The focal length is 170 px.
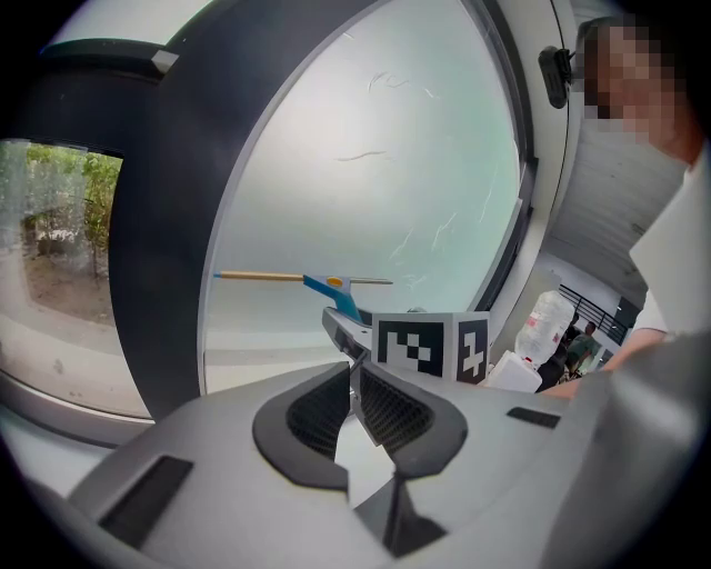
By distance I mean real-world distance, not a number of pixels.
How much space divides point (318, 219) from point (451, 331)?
0.763ft

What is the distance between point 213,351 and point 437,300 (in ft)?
2.549

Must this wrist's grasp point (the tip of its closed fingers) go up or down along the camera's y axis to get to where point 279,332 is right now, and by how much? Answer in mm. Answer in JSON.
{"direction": "down", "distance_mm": 43}

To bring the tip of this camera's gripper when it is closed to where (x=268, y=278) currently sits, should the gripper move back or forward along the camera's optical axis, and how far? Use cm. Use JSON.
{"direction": "forward", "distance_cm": 13.5}

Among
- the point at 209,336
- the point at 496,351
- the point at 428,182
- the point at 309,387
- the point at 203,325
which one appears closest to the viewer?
the point at 309,387

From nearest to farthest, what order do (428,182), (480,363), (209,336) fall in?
(480,363)
(209,336)
(428,182)

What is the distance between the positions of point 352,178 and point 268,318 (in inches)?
10.89

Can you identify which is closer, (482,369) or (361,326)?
(482,369)

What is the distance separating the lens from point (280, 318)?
290 mm

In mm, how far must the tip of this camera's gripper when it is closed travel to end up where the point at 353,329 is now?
75

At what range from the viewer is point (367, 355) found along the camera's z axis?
0.142 m

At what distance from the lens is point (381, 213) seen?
31.2 centimetres

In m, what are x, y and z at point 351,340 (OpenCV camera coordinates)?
(-0.001, 0.063, 0.177)

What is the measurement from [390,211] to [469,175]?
393 millimetres

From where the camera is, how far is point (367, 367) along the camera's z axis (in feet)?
0.313

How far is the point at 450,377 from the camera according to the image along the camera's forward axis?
3.59 inches

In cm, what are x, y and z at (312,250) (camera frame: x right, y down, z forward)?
(-6.5, -5.3, 26.8)

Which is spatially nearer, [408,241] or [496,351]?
[408,241]

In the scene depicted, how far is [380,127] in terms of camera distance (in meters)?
0.225

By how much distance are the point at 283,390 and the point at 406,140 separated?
404 millimetres

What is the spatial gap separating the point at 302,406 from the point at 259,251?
21.7 centimetres

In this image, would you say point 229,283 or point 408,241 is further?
point 408,241

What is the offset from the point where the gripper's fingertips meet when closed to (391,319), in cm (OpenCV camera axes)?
(2.2, -2.5, 1.5)

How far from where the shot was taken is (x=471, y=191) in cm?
48.4

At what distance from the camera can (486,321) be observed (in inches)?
4.69

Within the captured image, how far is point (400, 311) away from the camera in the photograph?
53.7 cm

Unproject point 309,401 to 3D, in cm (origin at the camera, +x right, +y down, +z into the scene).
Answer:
(-2.0, 5.5, 6.7)
